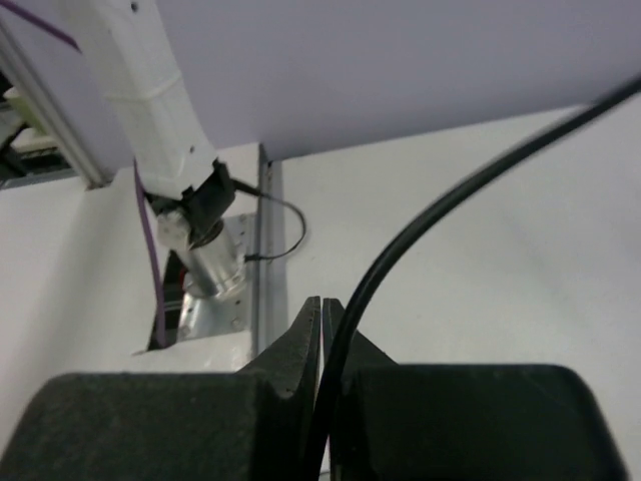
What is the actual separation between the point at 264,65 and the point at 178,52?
12.9 cm

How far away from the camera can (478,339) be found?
40.5 cm

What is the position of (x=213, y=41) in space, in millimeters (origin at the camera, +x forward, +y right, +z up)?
(583, -166, 301)

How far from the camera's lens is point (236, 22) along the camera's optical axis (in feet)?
1.862

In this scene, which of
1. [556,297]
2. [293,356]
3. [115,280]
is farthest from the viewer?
[115,280]

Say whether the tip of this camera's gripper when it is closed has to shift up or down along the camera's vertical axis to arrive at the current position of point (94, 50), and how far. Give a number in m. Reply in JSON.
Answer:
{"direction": "up", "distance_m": 0.161}

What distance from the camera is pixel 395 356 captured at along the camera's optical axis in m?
0.405

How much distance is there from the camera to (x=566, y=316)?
0.407 meters

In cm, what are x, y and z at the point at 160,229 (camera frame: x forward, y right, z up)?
(39.1, -16.4, 1.3)

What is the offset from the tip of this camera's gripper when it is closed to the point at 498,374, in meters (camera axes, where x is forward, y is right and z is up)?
(-0.114, 0.017, 0.012)

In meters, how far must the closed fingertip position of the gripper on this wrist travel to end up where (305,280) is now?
0.345

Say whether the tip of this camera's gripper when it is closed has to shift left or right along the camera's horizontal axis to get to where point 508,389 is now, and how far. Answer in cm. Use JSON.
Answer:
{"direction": "right", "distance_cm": 1.8}

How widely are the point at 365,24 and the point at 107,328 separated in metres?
0.552

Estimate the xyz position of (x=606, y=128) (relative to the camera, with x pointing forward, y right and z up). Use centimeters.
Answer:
(60.9, 43.9, 17.9)

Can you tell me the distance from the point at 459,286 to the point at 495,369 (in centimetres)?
44.1

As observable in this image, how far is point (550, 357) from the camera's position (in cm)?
38.1

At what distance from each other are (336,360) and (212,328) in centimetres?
39.1

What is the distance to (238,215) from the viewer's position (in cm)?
57.3

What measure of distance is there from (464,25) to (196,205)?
19.69 inches

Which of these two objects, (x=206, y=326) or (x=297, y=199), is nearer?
(x=206, y=326)

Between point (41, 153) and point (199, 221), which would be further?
point (41, 153)

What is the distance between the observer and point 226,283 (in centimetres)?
47.8

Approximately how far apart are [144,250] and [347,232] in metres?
0.295

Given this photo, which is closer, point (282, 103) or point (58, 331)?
point (58, 331)

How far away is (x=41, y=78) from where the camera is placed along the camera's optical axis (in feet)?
1.915

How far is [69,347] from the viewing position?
47.1 cm

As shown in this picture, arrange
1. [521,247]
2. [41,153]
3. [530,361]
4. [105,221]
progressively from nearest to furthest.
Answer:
[530,361] < [521,247] < [105,221] < [41,153]
